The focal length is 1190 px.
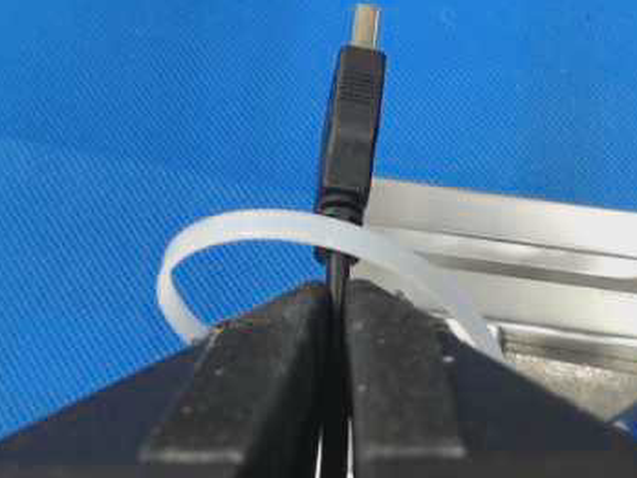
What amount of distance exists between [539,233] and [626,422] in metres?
0.034

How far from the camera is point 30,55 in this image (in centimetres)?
24.7

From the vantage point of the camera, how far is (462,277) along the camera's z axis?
0.189 m

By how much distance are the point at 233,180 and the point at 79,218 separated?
0.030 m

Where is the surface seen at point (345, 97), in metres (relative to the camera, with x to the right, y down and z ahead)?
(0.004, -0.020, 0.168)

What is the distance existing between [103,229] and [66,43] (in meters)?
0.046

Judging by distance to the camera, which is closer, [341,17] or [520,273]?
[520,273]

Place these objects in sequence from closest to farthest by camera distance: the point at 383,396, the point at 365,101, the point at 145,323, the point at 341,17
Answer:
the point at 383,396 → the point at 365,101 → the point at 145,323 → the point at 341,17

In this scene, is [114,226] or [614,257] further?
[114,226]

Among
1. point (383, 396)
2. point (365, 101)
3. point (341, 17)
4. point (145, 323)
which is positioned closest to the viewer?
point (383, 396)

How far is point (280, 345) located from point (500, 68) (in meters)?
0.141

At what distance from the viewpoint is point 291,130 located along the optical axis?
237 millimetres

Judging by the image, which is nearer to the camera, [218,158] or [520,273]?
[520,273]

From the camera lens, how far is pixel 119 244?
225 mm

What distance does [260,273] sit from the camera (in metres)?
0.220

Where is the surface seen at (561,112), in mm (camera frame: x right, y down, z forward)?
(49, -25, 238)

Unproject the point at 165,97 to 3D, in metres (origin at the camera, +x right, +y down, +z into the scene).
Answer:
(-0.031, -0.028, 0.242)

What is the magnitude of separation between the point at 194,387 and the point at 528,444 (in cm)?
3.0

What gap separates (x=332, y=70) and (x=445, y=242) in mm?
65

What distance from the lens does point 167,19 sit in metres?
0.252

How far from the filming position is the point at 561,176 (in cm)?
23.0

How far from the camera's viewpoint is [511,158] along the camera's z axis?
232 mm

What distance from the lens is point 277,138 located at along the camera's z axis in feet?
0.774
